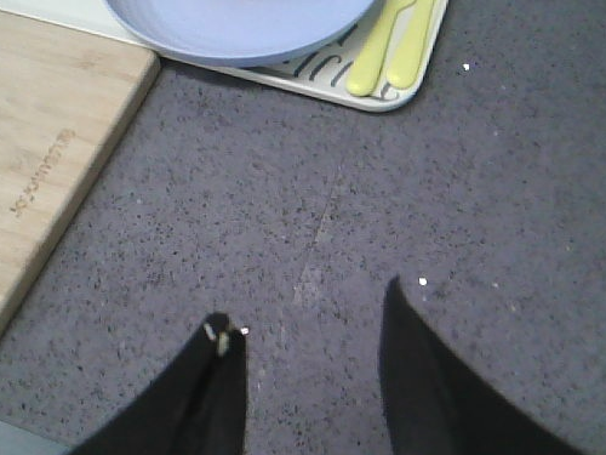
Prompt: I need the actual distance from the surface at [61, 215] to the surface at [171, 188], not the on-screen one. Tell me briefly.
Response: About 7.1 cm.

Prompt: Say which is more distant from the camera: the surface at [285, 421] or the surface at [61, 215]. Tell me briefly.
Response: Probably the surface at [61, 215].

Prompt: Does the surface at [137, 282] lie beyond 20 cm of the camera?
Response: Yep

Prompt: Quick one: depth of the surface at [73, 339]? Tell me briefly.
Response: Somewhere near 36.0 cm.

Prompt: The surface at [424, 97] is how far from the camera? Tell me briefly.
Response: Around 43.2 cm.

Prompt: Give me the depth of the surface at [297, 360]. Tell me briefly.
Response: 34.8 cm, roughly.

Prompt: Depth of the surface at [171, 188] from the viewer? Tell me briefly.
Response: The depth is 40.2 cm.

